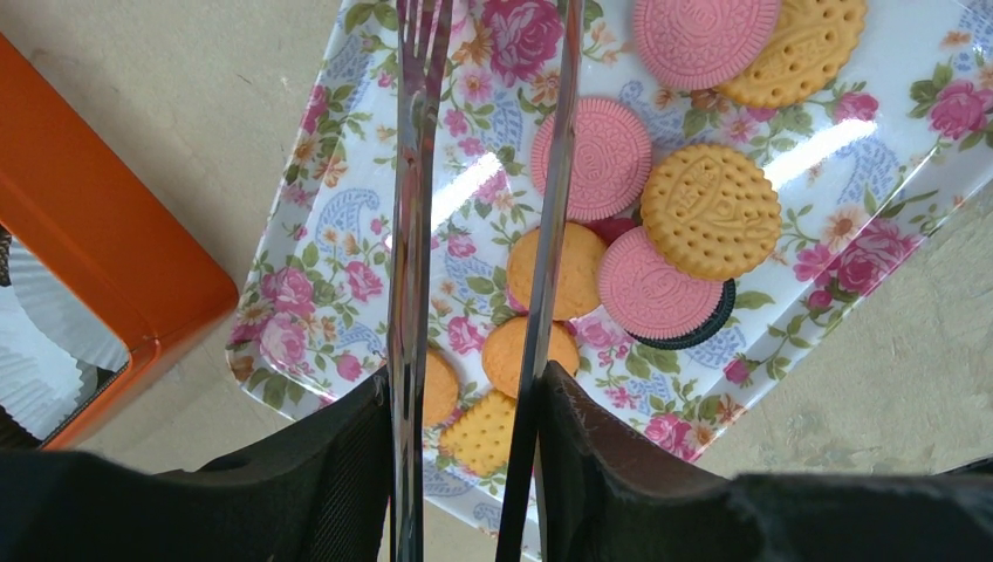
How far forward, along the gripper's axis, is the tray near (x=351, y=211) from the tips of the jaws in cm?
9.0 cm.
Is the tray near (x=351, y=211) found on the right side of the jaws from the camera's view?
No.
